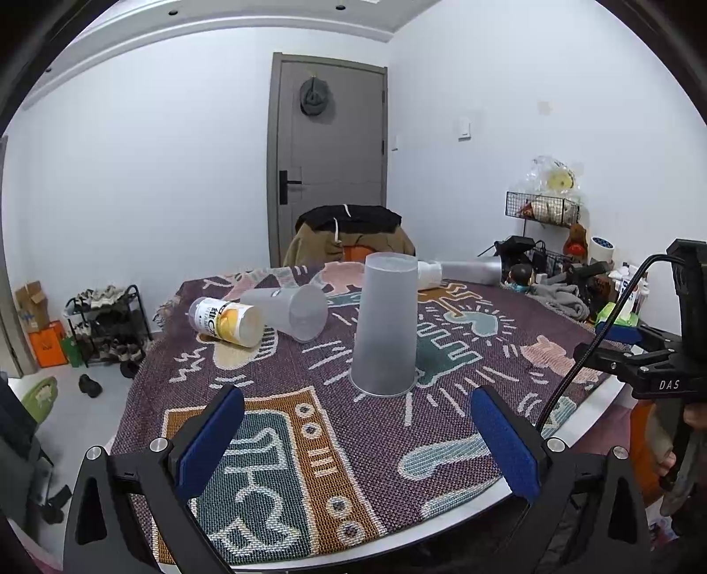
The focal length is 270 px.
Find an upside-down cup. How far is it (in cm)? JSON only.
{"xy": [387, 327], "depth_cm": 27.5}
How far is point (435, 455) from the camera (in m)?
0.22
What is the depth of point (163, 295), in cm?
156.4
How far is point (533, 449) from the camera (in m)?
0.06
